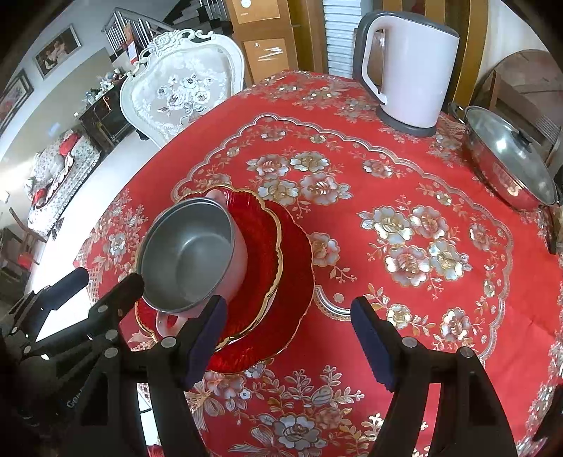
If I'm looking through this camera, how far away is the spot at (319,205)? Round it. 29 cm.
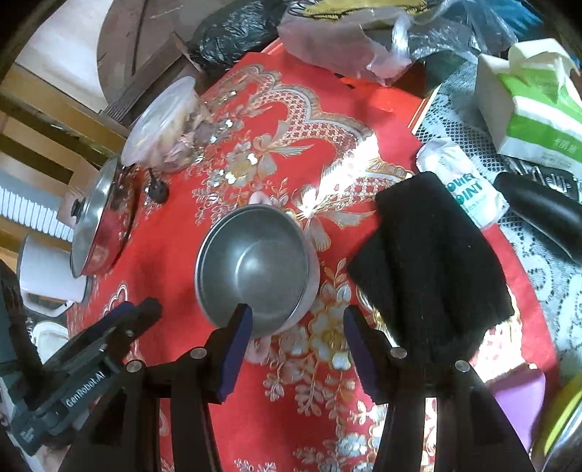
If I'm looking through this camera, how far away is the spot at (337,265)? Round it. 18 cm.
